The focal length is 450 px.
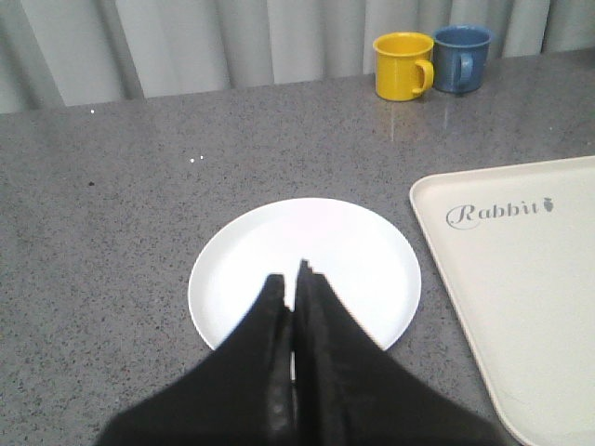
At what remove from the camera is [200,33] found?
0.630 metres

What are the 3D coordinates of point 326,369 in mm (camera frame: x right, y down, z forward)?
(5, 27, 75)

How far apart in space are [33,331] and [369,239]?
0.290 meters

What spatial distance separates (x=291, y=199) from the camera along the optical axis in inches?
17.43

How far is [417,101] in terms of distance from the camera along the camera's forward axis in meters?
0.604

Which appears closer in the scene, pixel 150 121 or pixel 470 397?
pixel 470 397

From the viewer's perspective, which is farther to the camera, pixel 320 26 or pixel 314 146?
pixel 320 26

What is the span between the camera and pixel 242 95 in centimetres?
67.0

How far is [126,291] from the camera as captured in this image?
39.7 centimetres

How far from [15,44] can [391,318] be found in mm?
634

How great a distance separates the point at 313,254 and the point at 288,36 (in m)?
0.368

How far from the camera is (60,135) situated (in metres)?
0.625

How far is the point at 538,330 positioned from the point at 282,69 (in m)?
0.493

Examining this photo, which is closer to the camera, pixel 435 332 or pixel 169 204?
pixel 435 332

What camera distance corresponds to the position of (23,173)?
559 millimetres

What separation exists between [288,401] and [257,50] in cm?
64.4

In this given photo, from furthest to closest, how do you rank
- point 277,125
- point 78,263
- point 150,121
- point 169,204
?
point 150,121
point 277,125
point 169,204
point 78,263

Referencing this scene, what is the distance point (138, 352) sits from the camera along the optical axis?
13.70 inches

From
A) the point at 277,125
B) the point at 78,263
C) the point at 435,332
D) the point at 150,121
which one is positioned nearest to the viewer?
the point at 435,332

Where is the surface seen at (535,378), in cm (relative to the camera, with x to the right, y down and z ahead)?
(15.4, 11.5, 29.9)

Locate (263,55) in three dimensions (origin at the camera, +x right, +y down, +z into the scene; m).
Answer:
(-0.050, -0.214, 0.665)

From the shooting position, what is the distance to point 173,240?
0.443 meters

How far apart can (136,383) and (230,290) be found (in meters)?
0.098
